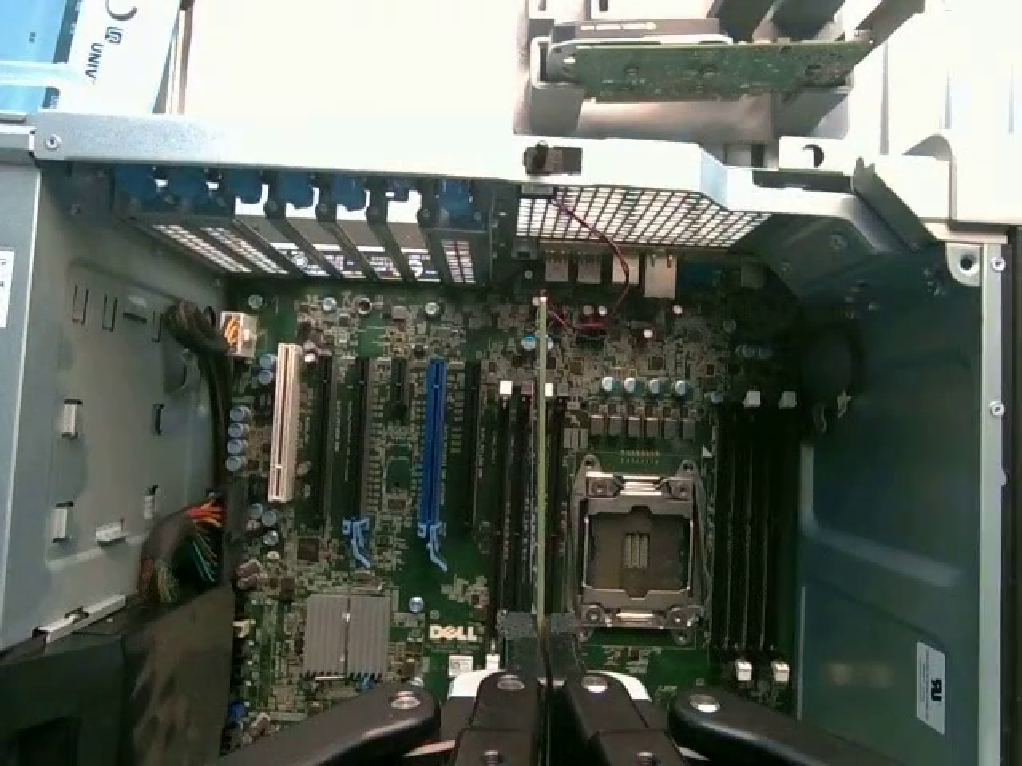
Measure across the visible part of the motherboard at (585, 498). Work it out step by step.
True size: about 29.8 cm
Endpoints: (248, 510), (779, 492)
Size in pixels = sqrt((779 - 248)^2 + (510 - 492)^2) = 531 px
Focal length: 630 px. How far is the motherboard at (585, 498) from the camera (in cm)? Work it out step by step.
Depth = focal length * true size / size in pixels = 630 * 29.8 / 531 = 35.4 cm
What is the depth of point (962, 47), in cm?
39.9
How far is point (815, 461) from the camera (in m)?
0.348
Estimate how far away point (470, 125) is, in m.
0.210
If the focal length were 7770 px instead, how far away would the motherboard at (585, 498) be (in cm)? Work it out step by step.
Depth = focal length * true size / size in pixels = 7770 * 29.8 / 531 = 436.1 cm
